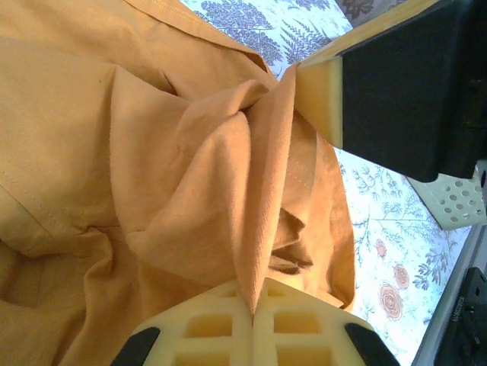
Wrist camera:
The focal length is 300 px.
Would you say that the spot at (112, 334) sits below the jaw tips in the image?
Yes.
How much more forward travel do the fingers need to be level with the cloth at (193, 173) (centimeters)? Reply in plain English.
The forward offset of the cloth at (193, 173) from the gripper's fingertips along the approach axis is 2.3 cm.
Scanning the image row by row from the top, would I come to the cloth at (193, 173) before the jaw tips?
Yes.
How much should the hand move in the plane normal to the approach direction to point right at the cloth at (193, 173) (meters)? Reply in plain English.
To line the gripper up with the cloth at (193, 173) in its own frame, it should move 0.020 m left and 0.031 m up.
